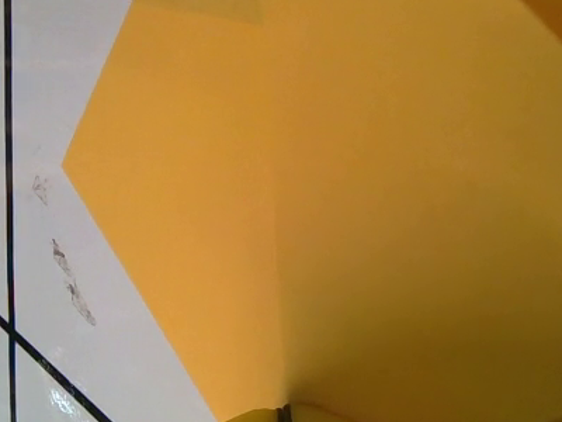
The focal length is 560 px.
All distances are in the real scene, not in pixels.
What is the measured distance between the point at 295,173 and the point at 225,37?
25 mm

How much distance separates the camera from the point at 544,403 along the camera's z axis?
0.216 ft

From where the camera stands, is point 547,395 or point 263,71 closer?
point 547,395

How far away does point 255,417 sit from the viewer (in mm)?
84

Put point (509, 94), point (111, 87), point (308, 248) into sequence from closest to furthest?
point (509, 94) → point (308, 248) → point (111, 87)

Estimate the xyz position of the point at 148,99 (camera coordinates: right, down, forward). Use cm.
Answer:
(-2.5, -2.1, 10.4)

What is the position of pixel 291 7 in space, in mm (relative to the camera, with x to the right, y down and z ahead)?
(1, -29, 80)

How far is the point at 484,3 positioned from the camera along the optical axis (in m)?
0.064

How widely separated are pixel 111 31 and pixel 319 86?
51mm

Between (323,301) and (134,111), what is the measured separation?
0.053m

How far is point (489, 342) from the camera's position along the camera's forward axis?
6.9cm

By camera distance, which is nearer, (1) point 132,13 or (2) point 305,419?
(2) point 305,419

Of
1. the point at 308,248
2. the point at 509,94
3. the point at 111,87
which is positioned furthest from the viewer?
the point at 111,87

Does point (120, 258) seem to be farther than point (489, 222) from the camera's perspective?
Yes

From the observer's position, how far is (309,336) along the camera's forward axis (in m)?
0.088

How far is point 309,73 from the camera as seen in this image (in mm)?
80

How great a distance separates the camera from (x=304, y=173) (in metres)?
0.084

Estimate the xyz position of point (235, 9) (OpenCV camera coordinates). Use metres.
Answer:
(-0.007, -0.031, 0.087)

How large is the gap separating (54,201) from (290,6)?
82 millimetres

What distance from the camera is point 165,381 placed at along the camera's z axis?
0.116 m

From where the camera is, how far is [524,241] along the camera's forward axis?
6.4cm
